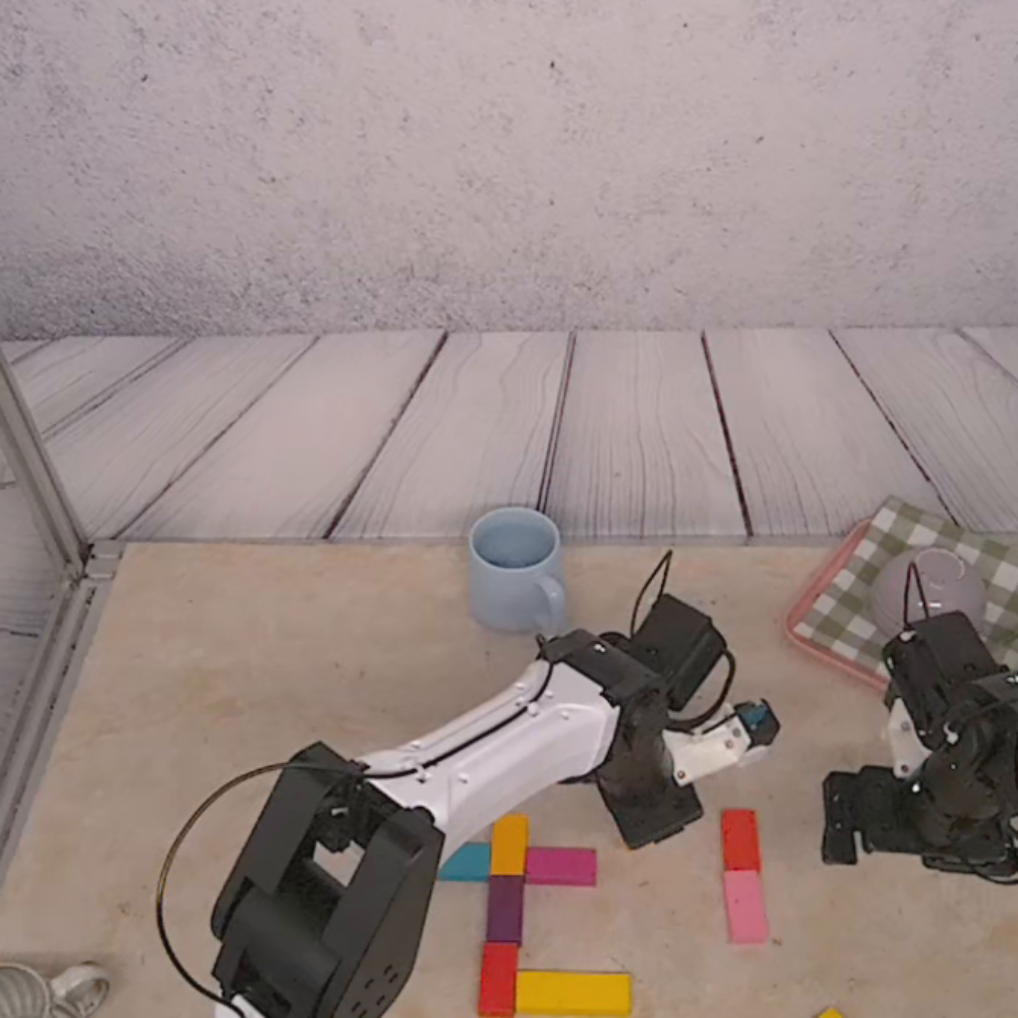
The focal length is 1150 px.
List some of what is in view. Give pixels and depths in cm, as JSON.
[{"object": "purple block", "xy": [505, 892], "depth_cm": 96.2}, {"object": "red block", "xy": [497, 962], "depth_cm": 93.7}, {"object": "magenta block", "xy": [549, 866], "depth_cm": 98.4}, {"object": "pink plastic tray", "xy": [837, 565], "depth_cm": 120.7}]
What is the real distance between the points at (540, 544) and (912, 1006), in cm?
54.1
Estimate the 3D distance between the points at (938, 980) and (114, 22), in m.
0.98
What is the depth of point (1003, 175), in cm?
97.0
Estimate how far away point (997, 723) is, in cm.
65.9
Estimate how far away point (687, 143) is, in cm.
94.4
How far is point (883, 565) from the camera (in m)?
1.18
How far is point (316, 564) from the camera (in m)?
1.23
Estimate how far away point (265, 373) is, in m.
1.12
